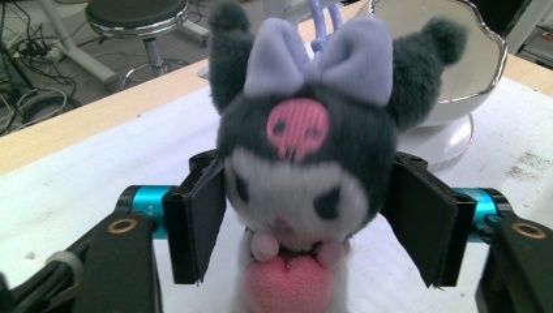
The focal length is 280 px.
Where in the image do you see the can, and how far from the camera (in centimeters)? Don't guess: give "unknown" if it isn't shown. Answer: unknown
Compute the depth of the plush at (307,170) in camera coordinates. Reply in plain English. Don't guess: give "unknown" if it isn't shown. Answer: The range from the camera to the plush at (307,170) is 8.1 centimeters.
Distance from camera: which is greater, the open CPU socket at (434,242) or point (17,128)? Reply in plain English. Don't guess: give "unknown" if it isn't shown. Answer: unknown
